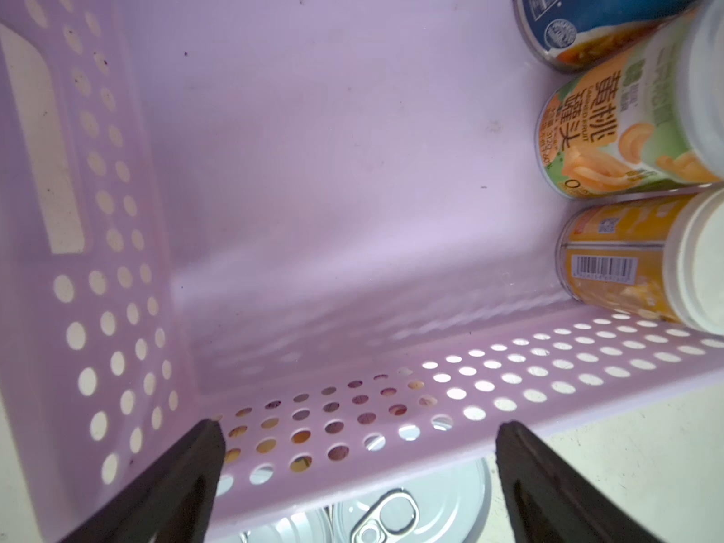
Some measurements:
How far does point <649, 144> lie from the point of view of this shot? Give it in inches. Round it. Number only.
6
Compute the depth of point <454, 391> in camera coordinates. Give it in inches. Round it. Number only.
6
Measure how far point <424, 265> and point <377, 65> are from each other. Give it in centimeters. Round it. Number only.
11
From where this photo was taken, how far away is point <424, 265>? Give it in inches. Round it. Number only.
7
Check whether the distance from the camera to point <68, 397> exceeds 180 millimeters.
No
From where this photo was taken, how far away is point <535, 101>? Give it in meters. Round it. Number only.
0.19
